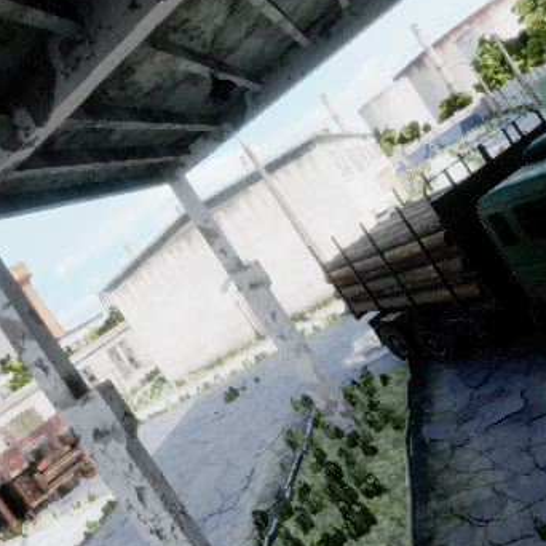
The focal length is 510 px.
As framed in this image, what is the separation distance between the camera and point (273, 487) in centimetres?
1230

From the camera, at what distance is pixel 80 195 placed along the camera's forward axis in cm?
917

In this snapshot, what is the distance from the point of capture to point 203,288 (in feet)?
103

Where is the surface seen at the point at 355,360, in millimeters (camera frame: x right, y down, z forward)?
(2646, 2968, 17809)

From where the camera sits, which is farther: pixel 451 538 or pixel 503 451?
pixel 503 451

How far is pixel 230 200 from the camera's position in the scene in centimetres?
2952

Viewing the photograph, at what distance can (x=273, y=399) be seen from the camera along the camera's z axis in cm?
1884

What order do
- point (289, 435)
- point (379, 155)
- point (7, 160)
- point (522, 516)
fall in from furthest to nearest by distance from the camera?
1. point (379, 155)
2. point (289, 435)
3. point (522, 516)
4. point (7, 160)

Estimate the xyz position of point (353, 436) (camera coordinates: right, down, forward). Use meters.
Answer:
(1.77, 3.79, 12.09)

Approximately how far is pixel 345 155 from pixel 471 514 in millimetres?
30193

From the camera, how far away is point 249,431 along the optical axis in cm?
1713

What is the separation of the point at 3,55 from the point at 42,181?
344 cm

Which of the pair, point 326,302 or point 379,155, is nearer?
point 326,302

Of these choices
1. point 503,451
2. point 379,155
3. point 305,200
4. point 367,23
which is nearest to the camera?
point 503,451

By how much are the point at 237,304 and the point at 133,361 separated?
39095 mm

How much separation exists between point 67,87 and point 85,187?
466 cm

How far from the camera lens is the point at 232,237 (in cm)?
3005

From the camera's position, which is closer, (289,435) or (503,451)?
(503,451)

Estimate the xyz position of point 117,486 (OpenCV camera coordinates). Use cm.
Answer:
(-198, 270, 617)

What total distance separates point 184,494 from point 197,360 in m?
17.5

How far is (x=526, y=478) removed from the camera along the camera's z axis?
27.1 feet

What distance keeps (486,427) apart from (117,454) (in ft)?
23.3

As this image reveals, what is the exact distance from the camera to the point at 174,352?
108ft
